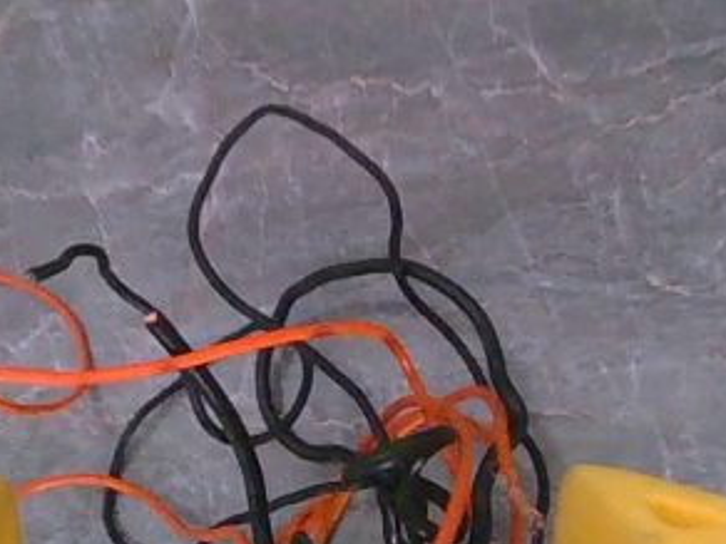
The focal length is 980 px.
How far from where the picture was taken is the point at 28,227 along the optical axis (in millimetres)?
215

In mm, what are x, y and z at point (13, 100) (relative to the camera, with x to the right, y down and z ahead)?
(-85, -42, 228)

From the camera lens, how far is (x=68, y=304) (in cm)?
20.6

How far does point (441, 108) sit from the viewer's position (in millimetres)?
195

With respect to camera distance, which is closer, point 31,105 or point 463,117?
point 463,117

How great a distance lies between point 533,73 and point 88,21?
0.360 feet

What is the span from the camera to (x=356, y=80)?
0.203 m

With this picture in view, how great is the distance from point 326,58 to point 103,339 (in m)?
0.076

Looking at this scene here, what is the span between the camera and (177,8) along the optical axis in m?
0.222

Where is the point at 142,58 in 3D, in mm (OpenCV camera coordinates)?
(-52, -50, 221)

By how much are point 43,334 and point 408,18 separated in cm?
10.3

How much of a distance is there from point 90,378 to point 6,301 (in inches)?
1.22

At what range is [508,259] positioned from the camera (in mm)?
182

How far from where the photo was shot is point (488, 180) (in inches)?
7.40

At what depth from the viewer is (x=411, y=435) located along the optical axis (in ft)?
0.530

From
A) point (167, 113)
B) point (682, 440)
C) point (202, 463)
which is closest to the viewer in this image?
point (682, 440)

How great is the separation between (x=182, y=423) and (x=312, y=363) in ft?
0.093

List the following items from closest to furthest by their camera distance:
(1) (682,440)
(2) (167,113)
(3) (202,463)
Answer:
(1) (682,440) < (3) (202,463) < (2) (167,113)

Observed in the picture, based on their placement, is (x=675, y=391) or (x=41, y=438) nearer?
(x=675, y=391)

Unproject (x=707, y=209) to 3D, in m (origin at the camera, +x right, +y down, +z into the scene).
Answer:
(0.060, -0.011, 0.175)

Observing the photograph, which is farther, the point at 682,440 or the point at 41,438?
the point at 41,438

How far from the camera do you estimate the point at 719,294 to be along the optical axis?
0.559 ft
